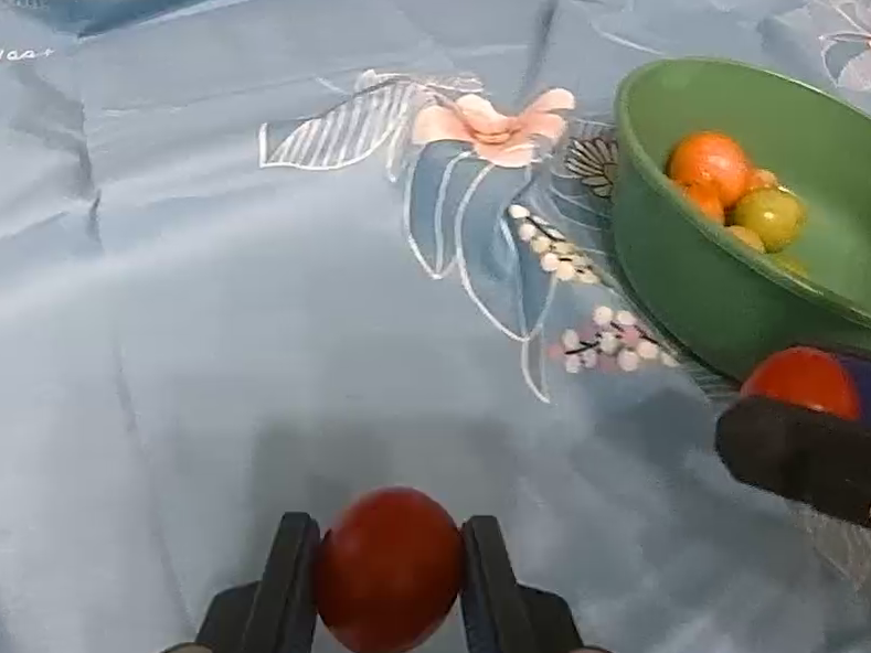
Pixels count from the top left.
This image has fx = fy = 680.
The vertical direction in the picture that takes the red tomato at 392,553 to the blue flowered cloth at 85,249 is up.
Compared with the blue flowered cloth at 85,249, the red tomato at 392,553 sits to the right in the photo.
toward the blue flowered cloth at 85,249, the camera-relative depth direction for the red tomato at 392,553: farther
